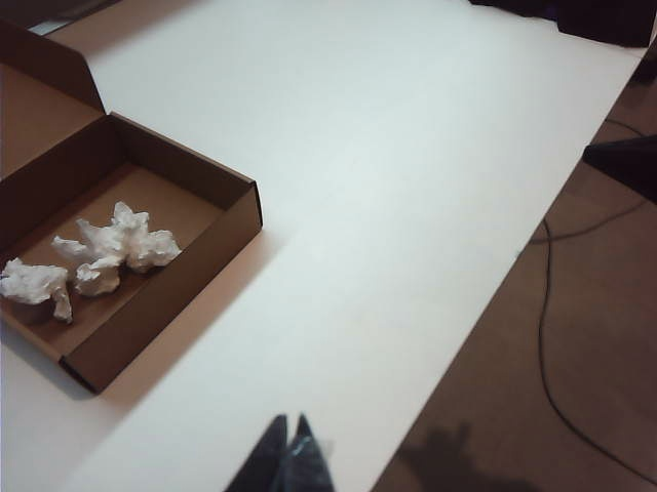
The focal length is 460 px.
the spot at x=427, y=368 depth ... 37.1 centimeters
camera depth of the spot at x=55, y=36 ... 66.5 centimeters
the spot at x=227, y=109 vs the spot at x=538, y=412 farther ... The spot at x=538, y=412
